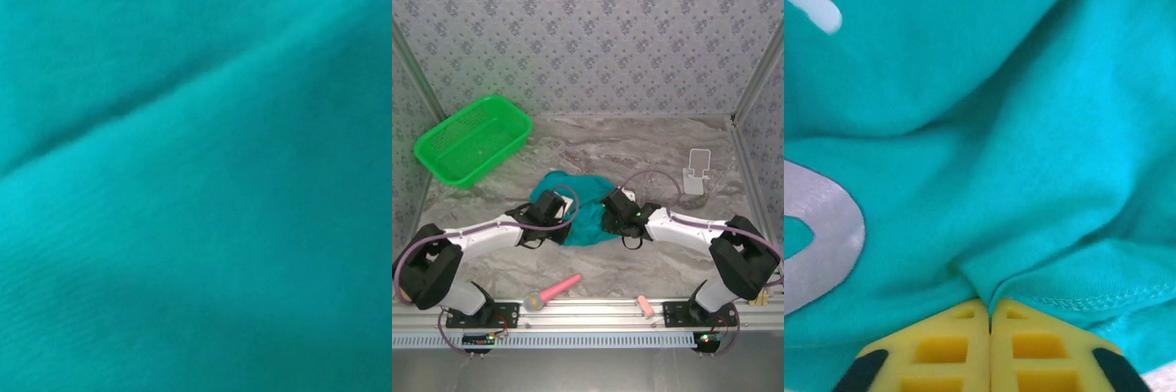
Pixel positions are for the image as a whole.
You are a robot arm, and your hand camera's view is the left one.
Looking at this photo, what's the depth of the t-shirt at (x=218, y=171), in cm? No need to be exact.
7

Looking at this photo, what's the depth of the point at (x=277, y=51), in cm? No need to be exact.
8

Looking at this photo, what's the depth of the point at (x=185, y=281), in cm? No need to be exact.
7

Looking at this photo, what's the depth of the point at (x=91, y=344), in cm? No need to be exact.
7

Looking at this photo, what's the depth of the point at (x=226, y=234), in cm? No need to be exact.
7

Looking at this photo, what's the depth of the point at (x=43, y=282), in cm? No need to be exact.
7

